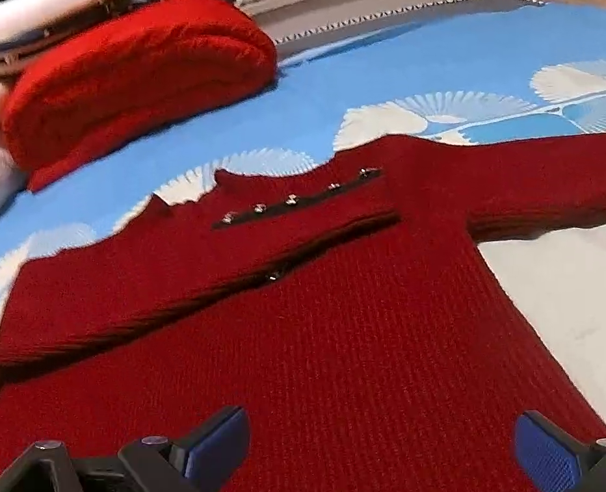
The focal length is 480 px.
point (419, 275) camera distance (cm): 33
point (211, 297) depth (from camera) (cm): 38
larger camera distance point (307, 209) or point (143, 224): point (143, 224)
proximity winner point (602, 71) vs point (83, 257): point (83, 257)
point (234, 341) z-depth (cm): 34
